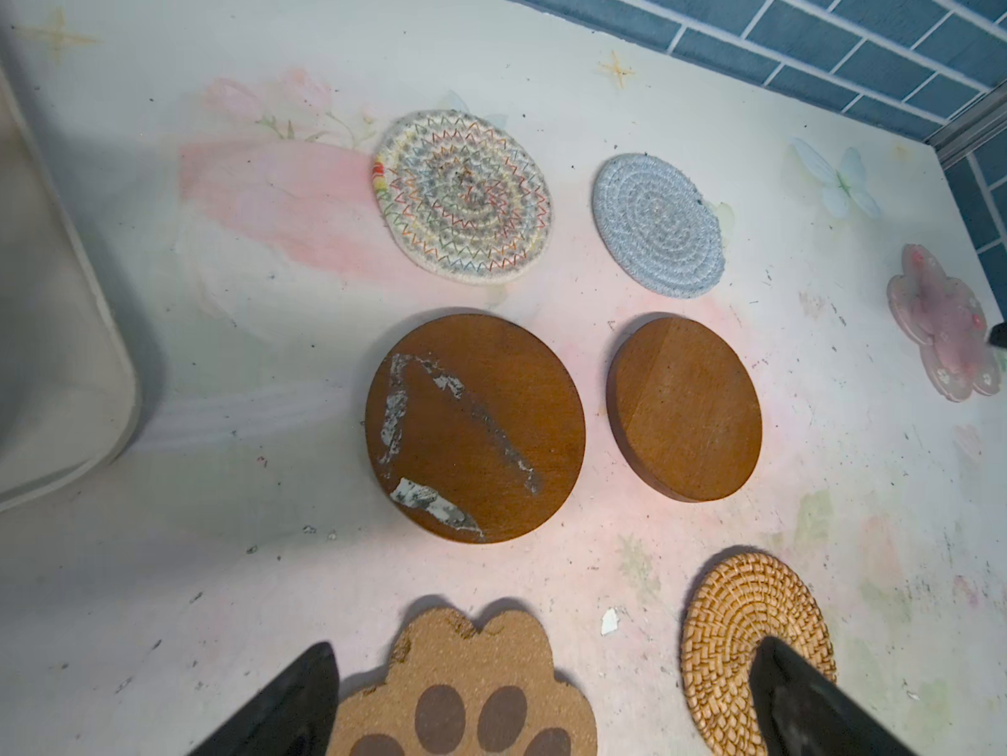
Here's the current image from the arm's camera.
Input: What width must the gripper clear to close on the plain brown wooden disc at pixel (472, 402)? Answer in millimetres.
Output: 108 mm
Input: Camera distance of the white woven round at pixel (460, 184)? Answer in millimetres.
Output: 247 mm
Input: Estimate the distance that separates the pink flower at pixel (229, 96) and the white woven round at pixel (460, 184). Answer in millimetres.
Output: 116 mm
